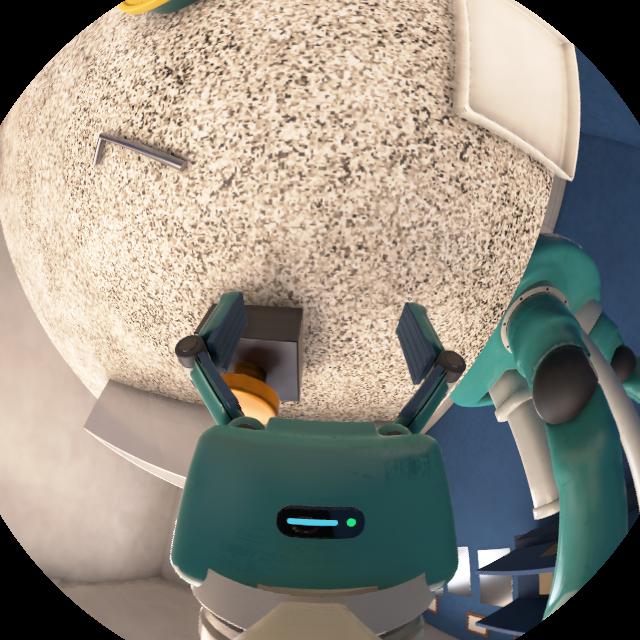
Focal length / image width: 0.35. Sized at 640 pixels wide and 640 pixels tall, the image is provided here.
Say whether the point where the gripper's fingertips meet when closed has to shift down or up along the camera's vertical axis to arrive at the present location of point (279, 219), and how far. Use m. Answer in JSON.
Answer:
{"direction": "up", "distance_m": 0.061}

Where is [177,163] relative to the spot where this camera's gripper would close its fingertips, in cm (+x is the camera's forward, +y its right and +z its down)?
(-3.6, -9.4, -9.6)

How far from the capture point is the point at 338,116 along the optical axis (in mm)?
93

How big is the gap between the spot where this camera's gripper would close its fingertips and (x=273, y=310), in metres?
0.054

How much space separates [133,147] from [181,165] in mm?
51

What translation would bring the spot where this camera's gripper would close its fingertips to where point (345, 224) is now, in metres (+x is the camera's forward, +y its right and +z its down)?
(0.001, 0.015, -0.057)

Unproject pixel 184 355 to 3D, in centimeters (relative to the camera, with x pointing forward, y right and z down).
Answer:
(8.5, -5.9, 1.5)

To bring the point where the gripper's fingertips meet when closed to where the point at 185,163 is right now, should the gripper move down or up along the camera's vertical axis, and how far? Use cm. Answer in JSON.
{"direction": "up", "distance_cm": 9.8}

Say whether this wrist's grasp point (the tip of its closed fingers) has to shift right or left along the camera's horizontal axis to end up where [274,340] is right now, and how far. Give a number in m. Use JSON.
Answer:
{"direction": "left", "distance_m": 0.033}

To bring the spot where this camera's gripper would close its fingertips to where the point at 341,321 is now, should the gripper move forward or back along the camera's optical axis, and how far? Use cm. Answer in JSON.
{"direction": "forward", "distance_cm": 5.2}

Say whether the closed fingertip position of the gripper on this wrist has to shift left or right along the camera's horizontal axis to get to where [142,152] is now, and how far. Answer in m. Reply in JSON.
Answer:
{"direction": "left", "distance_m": 0.125}

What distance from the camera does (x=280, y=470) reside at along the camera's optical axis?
0.145ft

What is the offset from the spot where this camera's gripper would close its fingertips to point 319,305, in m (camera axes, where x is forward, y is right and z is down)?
(0.042, -0.002, -0.006)

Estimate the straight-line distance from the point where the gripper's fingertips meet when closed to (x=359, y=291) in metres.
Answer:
0.046

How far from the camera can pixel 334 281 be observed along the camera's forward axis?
0.165 metres

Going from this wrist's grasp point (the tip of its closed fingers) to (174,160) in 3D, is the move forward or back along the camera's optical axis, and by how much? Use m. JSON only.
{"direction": "back", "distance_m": 0.037}

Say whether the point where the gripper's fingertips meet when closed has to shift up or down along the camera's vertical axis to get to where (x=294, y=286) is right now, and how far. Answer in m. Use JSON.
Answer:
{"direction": "up", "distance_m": 0.020}

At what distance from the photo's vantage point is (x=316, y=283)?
166 millimetres
